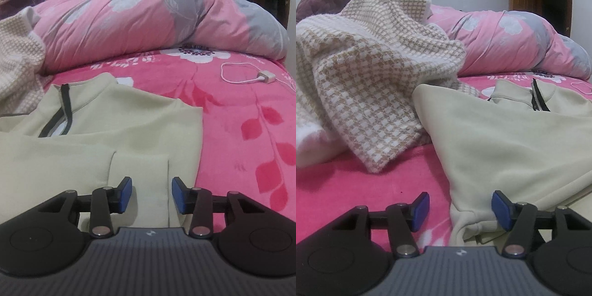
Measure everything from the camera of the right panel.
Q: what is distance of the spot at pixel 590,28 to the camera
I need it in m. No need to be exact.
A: 1.02 m
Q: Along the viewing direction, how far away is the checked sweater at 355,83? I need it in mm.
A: 192 mm
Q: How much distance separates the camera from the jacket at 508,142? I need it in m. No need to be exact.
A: 0.18 m
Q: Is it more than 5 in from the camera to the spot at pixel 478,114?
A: yes
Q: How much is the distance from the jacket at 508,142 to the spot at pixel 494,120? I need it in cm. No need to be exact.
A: 4 cm
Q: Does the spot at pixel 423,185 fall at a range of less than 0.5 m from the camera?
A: yes
